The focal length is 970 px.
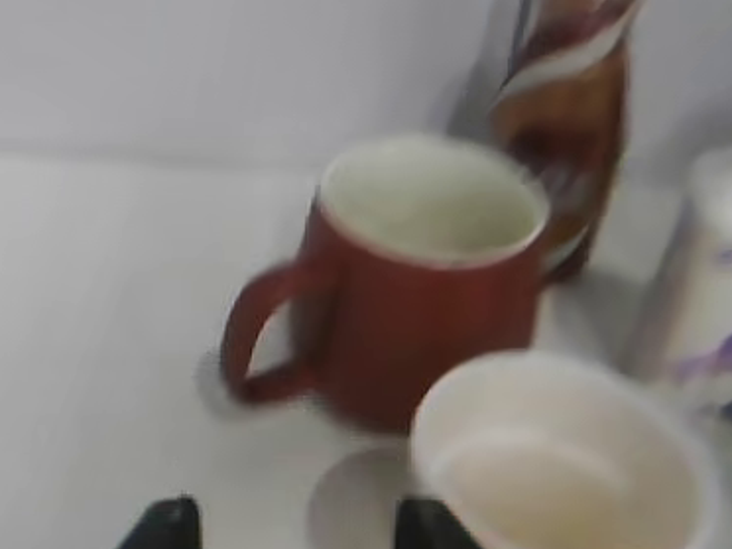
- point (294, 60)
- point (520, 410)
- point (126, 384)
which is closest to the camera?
point (520, 410)

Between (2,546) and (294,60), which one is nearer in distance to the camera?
(2,546)

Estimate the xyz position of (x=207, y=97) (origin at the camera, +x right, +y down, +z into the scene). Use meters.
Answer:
(-0.078, -0.087, 0.473)

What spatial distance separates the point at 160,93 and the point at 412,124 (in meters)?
0.126

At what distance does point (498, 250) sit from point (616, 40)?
119 millimetres

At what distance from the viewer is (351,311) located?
1.051 ft

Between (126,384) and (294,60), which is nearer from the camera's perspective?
(126,384)

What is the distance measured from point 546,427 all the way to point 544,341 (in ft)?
0.448

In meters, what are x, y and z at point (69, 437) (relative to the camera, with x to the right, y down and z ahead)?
(-0.104, 0.057, 0.331)

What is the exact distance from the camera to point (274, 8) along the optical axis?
17.72 inches

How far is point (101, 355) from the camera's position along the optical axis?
0.366 metres

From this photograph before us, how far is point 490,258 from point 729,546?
0.127 metres

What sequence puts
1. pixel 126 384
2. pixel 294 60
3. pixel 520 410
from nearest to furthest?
pixel 520 410 < pixel 126 384 < pixel 294 60

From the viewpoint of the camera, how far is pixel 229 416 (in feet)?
1.147

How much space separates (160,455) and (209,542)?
4.1cm

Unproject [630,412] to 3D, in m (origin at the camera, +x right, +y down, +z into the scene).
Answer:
(0.070, 0.037, 0.264)

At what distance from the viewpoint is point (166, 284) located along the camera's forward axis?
15.98 inches

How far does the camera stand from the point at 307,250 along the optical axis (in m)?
0.332

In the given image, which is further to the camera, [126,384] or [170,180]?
[170,180]

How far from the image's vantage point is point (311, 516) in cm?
31.8

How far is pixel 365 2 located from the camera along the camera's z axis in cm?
45.3

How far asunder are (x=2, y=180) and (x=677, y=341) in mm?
309

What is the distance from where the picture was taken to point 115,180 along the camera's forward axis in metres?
0.466
